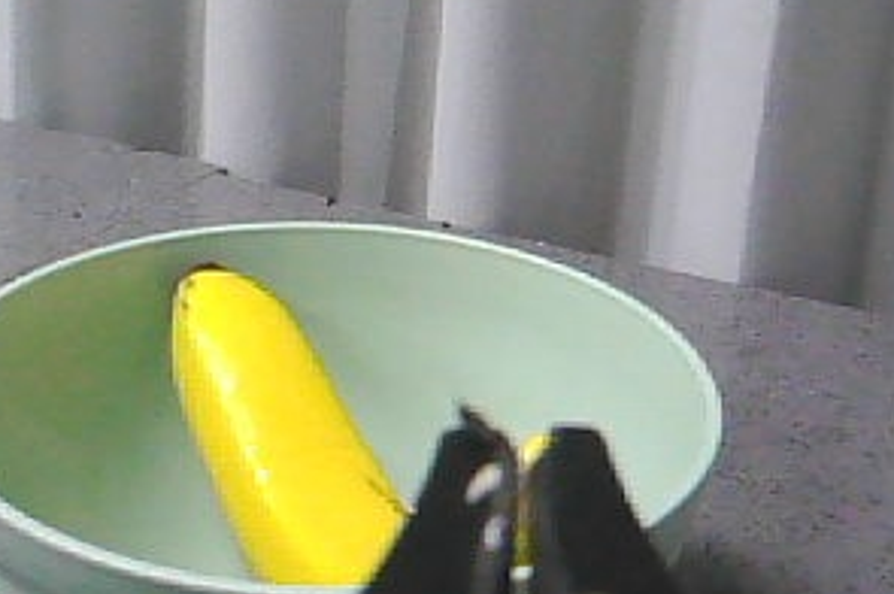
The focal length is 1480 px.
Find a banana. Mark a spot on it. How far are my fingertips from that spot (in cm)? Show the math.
Where the fingertips would meet: at (538, 526), depth ≈ 11.7 cm
Banana: at (313, 504), depth ≈ 37.3 cm
Forward = object depth − fingertip depth = 37.3 − 11.7 = 25.6 cm
Right of the fingertips ≈ -5.5 cm
Down from the fingertips ≈ 6.4 cm
Straight-line distance = √(forward² + right² + down²) = √(25.6² + (-5.5)² + 6.4²) = 27.0 cm
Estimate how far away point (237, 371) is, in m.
0.410
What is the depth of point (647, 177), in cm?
74.6
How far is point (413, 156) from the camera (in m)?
0.791
